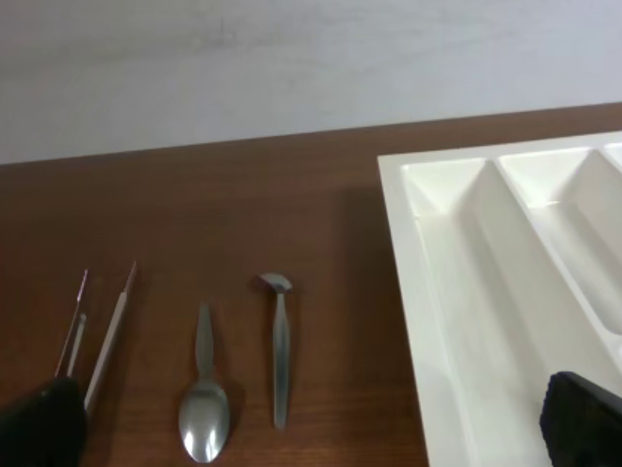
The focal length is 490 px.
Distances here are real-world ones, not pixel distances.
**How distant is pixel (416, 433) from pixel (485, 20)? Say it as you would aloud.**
Forty-seven centimetres.

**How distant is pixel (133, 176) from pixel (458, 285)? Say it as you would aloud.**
Forty centimetres.

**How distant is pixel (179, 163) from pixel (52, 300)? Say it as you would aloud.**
Twenty-four centimetres.

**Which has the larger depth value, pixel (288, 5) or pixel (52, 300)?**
Pixel (288, 5).

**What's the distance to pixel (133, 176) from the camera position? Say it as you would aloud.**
Fifty-seven centimetres.

